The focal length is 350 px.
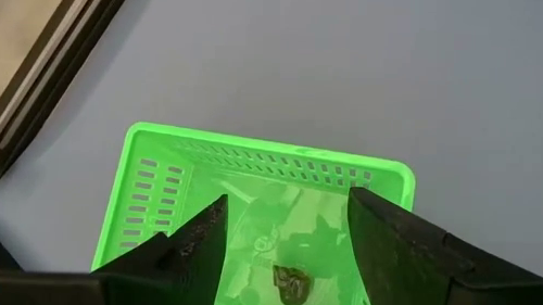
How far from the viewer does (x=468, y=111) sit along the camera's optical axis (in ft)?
0.689

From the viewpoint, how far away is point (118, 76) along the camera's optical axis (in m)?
0.279

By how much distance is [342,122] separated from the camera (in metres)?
0.227

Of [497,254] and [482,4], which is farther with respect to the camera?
[482,4]

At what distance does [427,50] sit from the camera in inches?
8.75

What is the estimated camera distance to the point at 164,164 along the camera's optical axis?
220 millimetres

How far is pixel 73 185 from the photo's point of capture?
270mm

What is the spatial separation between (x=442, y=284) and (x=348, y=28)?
0.674 ft

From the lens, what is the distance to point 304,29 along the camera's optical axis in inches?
9.65

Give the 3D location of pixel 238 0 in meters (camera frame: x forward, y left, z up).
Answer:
(0.263, 0.025, 0.116)

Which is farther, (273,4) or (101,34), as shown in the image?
(101,34)

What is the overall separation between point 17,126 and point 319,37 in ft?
0.844

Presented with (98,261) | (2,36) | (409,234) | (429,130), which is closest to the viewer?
(409,234)

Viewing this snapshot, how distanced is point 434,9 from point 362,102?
0.075 m

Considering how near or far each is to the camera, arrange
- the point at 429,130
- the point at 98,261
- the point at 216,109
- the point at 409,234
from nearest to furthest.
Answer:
the point at 409,234 < the point at 98,261 < the point at 429,130 < the point at 216,109

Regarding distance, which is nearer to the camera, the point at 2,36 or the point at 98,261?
the point at 98,261

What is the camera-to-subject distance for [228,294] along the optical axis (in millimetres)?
222

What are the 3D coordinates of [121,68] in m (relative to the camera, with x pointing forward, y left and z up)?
(0.279, 0.124, 0.069)

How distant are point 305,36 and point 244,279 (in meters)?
0.167

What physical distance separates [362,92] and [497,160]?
0.084 m

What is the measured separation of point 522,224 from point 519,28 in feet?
0.368

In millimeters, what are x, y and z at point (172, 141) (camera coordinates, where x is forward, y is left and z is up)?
(205, 59, 6)

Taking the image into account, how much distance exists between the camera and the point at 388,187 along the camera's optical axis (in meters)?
0.173
